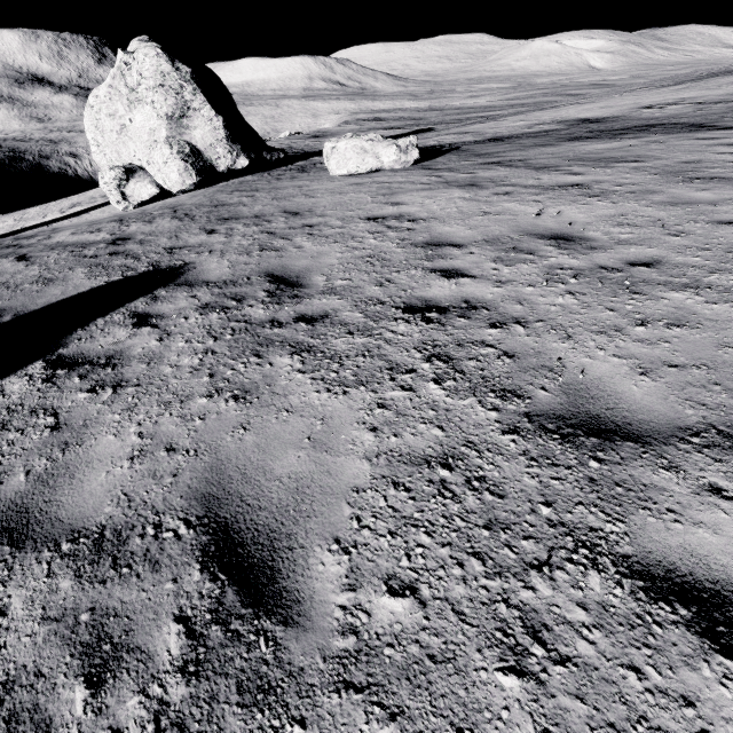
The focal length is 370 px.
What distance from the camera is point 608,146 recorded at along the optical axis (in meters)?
10.6

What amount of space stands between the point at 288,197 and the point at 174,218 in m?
3.12

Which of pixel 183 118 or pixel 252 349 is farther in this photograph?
pixel 183 118

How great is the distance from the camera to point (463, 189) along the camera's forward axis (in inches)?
335

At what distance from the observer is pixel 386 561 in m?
2.03

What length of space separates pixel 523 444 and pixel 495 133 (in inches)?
764

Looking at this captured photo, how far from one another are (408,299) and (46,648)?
4.08m

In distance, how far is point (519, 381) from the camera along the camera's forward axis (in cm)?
308

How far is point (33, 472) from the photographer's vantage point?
285 centimetres

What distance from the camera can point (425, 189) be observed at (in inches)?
356

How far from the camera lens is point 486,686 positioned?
157 cm

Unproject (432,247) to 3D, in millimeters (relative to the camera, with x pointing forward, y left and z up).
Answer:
(5809, -1044, 1879)

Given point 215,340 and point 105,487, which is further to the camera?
point 215,340

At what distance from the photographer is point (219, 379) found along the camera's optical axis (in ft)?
11.8

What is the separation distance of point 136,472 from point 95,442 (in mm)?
635

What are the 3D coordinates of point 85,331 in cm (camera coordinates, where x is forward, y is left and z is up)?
(475, 365, 45)

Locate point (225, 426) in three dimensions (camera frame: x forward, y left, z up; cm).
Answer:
(305, 118, -50)

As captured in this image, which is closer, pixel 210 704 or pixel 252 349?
pixel 210 704

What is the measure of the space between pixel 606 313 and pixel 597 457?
1.97 m

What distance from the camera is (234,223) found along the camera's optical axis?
8.56 meters

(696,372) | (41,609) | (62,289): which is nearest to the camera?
(41,609)

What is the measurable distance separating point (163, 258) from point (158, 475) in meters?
5.67

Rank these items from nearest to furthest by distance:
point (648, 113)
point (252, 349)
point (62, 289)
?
point (252, 349), point (62, 289), point (648, 113)
